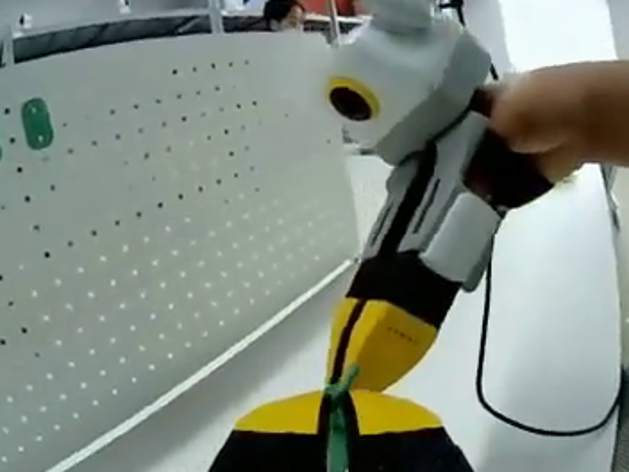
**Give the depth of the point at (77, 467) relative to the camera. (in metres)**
0.279 metres

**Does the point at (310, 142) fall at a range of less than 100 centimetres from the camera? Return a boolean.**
True

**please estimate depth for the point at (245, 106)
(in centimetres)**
42.7 centimetres

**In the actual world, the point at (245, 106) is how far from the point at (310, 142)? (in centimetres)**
12.4 centimetres

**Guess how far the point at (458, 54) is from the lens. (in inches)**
5.8 inches

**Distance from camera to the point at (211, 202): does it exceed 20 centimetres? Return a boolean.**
True

